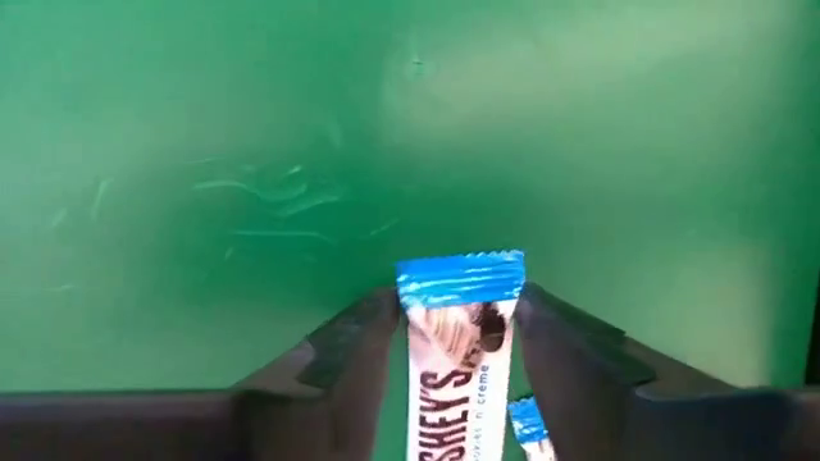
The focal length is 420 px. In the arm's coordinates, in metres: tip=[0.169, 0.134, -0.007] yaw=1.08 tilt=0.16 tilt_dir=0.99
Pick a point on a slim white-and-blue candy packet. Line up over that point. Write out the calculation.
Slim white-and-blue candy packet: at (455, 359)
Where the gripper would land: (455, 302)
Offset right in the image ≈ -0.004 m
Offset up in the image ≈ -0.005 m
Image right, in the arm's axes = (cos(yaw), sin(yaw)) = (cos(1.08), sin(1.08)) = (0.471, 0.882)
Image up, in the arm's axes = (-sin(yaw), cos(yaw)) = (-0.882, 0.471)
Move = offset right × image right + offset up × image up = -0.004 × (0.471, 0.882) + (-0.005) × (-0.882, 0.471) = (0.003, -0.006) m
New position = tip + move = (0.169, 0.134) + (0.003, -0.006) = (0.172, 0.128) m
Length of the move = √(0.003² + (-0.006)²) = 0.007 m
Lined up to begin with (within 0.02 m)? 0.007 < 0.02, so yes
